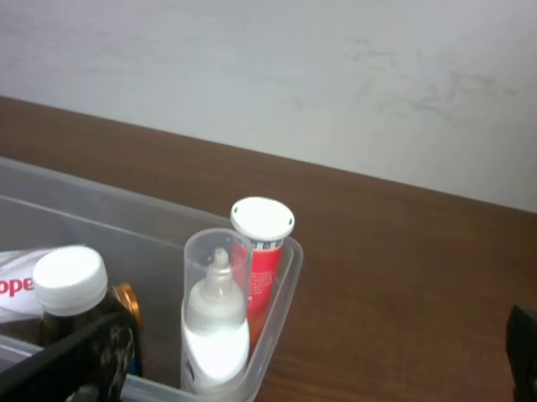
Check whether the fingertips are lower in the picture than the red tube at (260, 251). yes
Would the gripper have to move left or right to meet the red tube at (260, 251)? left
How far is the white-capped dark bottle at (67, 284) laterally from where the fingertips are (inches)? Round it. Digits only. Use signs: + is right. -4
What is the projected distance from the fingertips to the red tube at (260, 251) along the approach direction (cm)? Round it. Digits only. 9
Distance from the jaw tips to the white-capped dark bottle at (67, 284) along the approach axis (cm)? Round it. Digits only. 6
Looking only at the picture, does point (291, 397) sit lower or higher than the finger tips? lower
